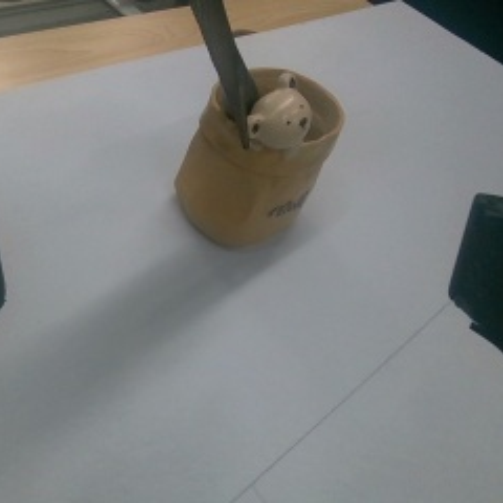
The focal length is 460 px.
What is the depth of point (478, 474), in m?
0.222
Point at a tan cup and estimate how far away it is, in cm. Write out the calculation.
Position in the image: (242, 187)
Endpoints: (200, 129), (313, 185)
Apparent size = sqrt((313 - 200)^2 + (185 - 129)^2) = 126 px
True size: about 7.0 cm
Depth = focal length * true size / apparent size = 460 * 7.0 / 126 = 25.6 cm
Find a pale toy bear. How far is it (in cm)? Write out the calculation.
Position in the image: (279, 120)
Endpoints: (252, 112), (311, 112)
Apparent size = 311 - 252 = 59 px
True size: about 2.6 cm
Depth = focal length * true size / apparent size = 460 * 2.6 / 59 = 20.3 cm
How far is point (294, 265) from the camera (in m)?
0.280
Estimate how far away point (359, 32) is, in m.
0.502
